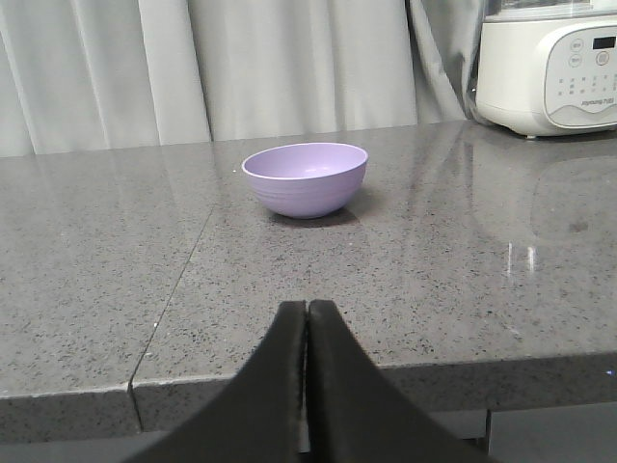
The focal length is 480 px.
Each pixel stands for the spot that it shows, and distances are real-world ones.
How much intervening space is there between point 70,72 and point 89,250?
513 millimetres

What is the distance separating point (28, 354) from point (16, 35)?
691 mm

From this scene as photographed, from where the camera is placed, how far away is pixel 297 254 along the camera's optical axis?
431mm

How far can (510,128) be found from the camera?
2.424 feet

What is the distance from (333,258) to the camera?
16.52 inches

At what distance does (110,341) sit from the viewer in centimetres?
33.2

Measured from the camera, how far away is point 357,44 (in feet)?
2.774

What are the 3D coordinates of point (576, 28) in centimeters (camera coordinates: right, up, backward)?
(34.3, 24.2, -62.3)

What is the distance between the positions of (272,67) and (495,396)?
0.691 metres

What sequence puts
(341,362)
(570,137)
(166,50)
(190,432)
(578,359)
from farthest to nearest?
(166,50)
(570,137)
(578,359)
(341,362)
(190,432)

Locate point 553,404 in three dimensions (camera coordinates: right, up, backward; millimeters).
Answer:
(153, -118, -304)

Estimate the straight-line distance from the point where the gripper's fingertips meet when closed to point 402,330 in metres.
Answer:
0.211

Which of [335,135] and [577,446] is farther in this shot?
[335,135]

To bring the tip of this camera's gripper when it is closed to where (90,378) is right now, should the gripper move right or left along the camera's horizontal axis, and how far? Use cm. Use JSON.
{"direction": "left", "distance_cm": 13.5}

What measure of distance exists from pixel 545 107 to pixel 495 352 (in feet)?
1.595

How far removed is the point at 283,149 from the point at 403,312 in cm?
28.4

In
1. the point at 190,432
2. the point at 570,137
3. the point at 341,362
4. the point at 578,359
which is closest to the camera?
the point at 190,432

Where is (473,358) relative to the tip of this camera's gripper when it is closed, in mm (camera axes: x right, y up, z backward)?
(98, -55, -168)

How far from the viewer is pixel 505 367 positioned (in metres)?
0.289

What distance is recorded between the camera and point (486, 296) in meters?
0.346

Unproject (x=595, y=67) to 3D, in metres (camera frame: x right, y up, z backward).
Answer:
(0.377, 0.197, -0.640)

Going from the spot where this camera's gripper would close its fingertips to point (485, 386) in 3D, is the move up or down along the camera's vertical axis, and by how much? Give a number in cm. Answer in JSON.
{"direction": "down", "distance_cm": 7.3}

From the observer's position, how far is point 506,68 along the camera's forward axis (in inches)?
27.88

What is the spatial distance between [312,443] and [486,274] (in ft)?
1.002

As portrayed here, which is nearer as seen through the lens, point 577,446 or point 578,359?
point 578,359

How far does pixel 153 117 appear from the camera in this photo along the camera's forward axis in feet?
2.885
